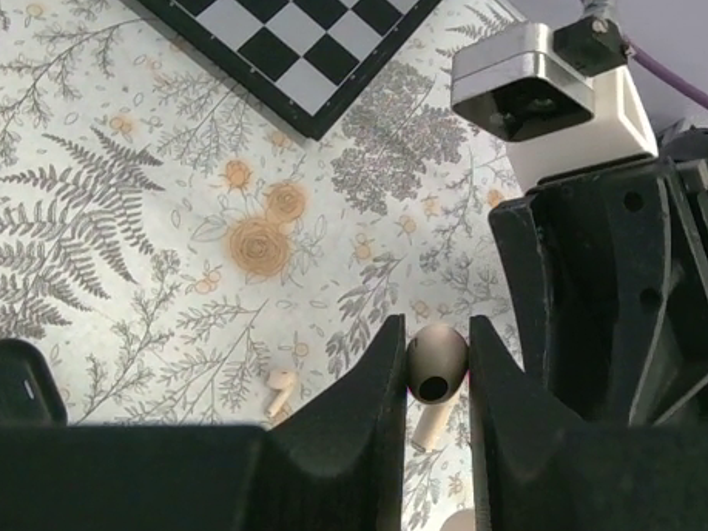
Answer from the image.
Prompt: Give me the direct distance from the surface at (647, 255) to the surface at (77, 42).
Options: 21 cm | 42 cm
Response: 42 cm

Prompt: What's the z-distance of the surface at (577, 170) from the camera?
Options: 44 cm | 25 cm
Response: 25 cm

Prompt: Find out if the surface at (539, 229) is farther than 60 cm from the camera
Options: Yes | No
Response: No

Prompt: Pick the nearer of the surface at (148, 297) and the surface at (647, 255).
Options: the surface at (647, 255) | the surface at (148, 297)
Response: the surface at (647, 255)

